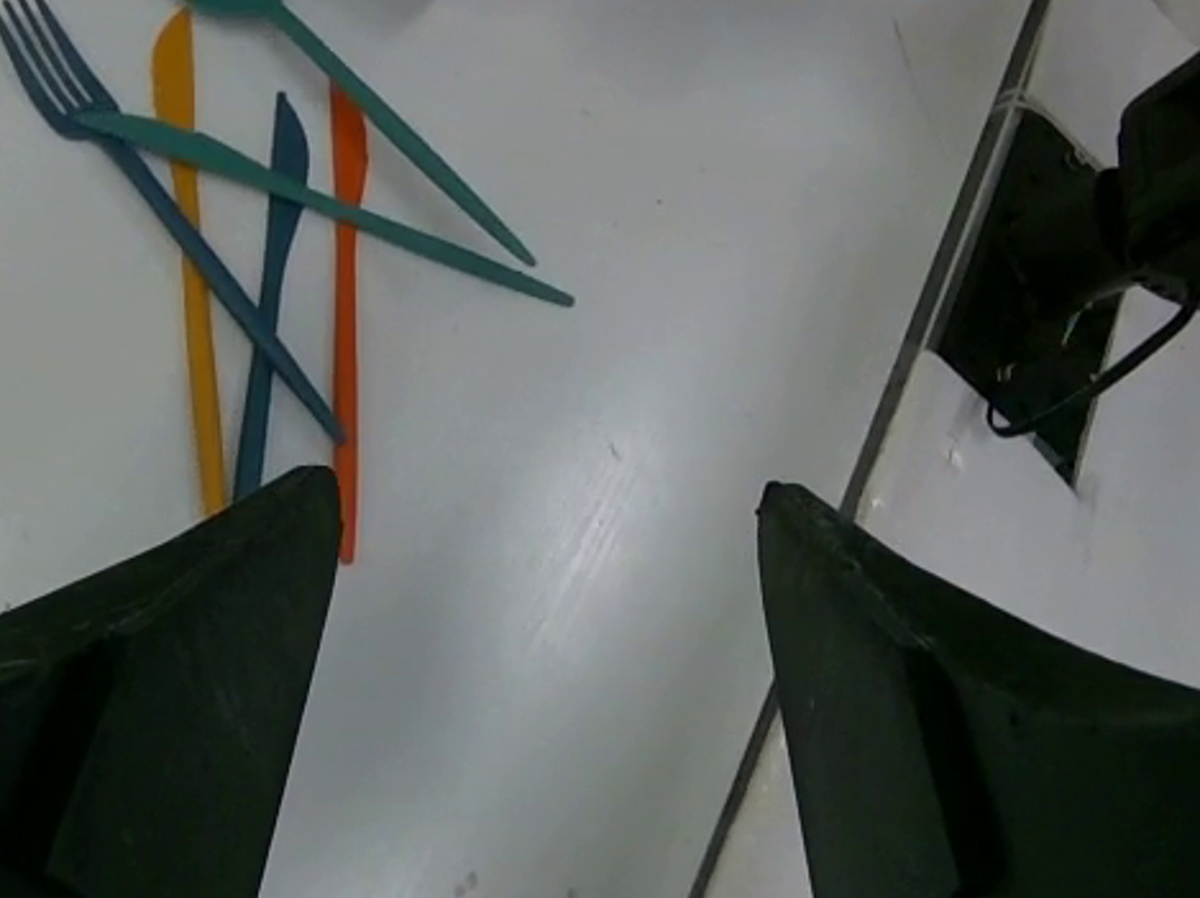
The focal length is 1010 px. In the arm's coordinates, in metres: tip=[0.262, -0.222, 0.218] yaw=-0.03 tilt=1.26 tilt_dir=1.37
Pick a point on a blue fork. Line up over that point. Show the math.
Blue fork: pixel (65, 108)
Spot straight below the gripper: (266, 621)
Gap right in the image ≈ -0.085 m
Gap up in the image ≈ 0.161 m
Image right, in the arm's axes = (cos(yaw), sin(yaw)) = (cos(-0.03), sin(-0.03)) = (1.000, -0.030)
Image up, in the arm's axes = (-sin(yaw), cos(yaw)) = (0.030, 1.000)
Move = gap right * image right + gap up * image up = -0.085 * (1.000, -0.030) + 0.161 * (0.030, 1.000) = (-0.080, 0.164) m
New position = tip + move = (0.262, -0.222) + (-0.080, 0.164) = (0.182, -0.058) m
Length of the move = sqrt((-0.080)^2 + 0.164^2) = 0.182 m
Already lined up (within 0.02 m)? 0.182 >= 0.02, so no
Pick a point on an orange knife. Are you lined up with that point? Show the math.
Orange knife: pixel (193, 272)
Spot straight below the gripper: (266, 621)
Gap right in the image ≈ -0.037 m
Gap up in the image ≈ 0.112 m
Image right, in the arm's axes = (cos(yaw), sin(yaw)) = (cos(-0.03), sin(-0.03)) = (1.000, -0.030)
Image up, in the arm's axes = (-sin(yaw), cos(yaw)) = (0.030, 1.000)
Move = gap right * image right + gap up * image up = -0.037 * (1.000, -0.030) + 0.112 * (0.030, 1.000) = (-0.034, 0.113) m
New position = tip + move = (0.262, -0.222) + (-0.034, 0.113) = (0.228, -0.109) m
Length of the move = sqrt((-0.034)^2 + 0.113^2) = 0.118 m
Lined up (within 0.02 m)? 0.118 >= 0.02, so no
